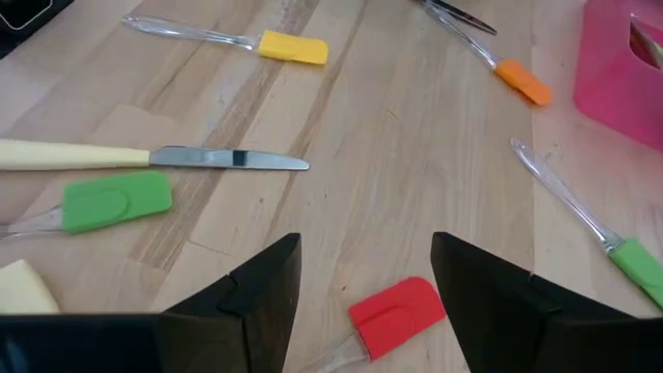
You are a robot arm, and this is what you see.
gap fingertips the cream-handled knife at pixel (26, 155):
0.224 m
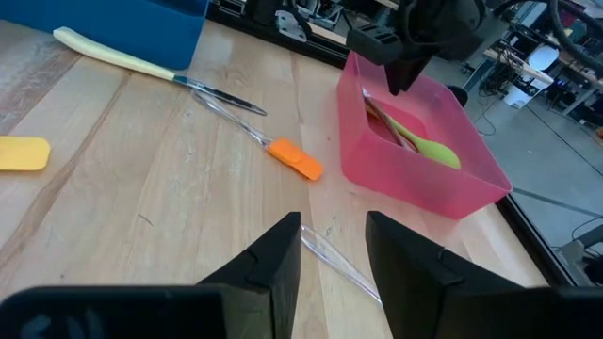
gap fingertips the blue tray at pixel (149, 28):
0.306 m
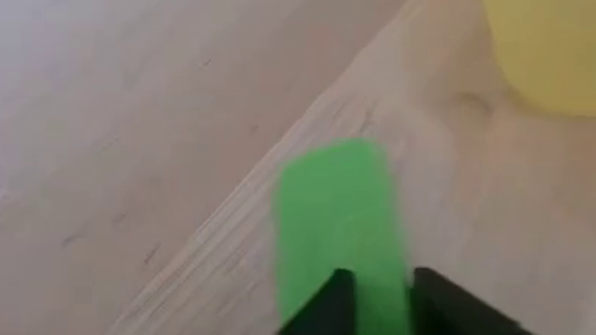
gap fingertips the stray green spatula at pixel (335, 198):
0.022 m
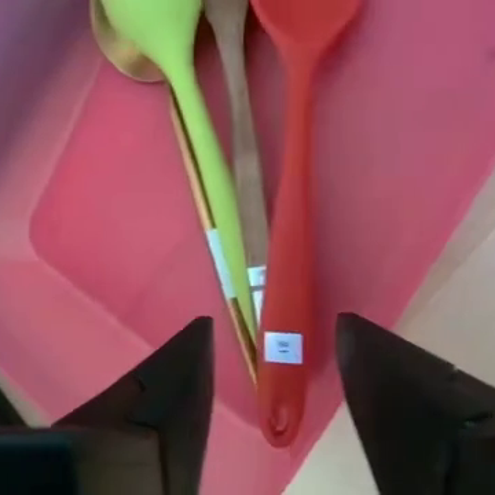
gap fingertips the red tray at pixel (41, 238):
0.161 m
